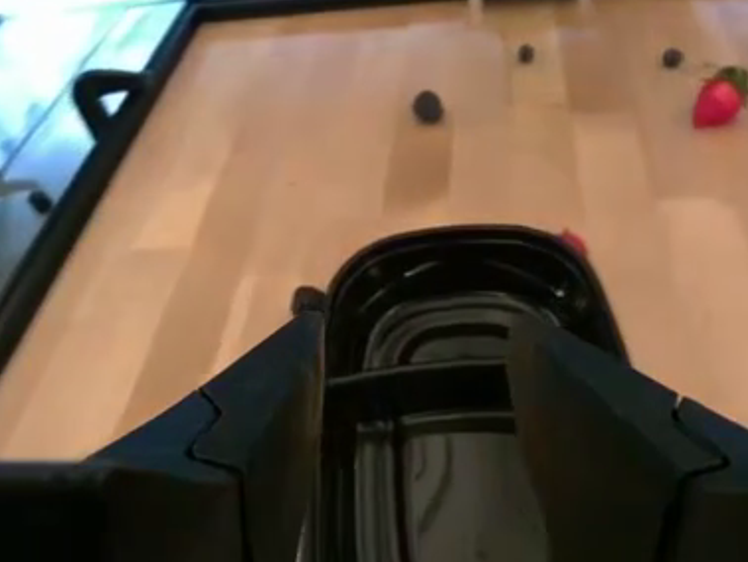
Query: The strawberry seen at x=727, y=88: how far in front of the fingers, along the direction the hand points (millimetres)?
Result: 370
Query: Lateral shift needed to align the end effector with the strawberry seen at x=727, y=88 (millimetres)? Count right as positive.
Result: 251
